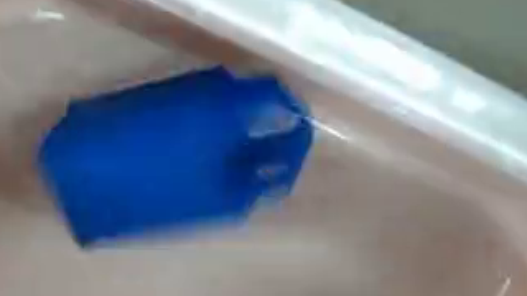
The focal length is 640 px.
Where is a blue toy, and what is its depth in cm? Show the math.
Position in the image: (178, 157)
Opposite edges: (48, 189), (313, 121)
Size in the image = sqrt((313 - 48)^2 + (189 - 121)^2) = 274 px
Actual size ≈ 11.1 cm
Depth = focal length * actual size / size in the image = 640 * 11.1 / 274 = 25.9 cm
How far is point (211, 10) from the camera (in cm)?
13.3
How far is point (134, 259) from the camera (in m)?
0.30
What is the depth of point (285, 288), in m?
0.31
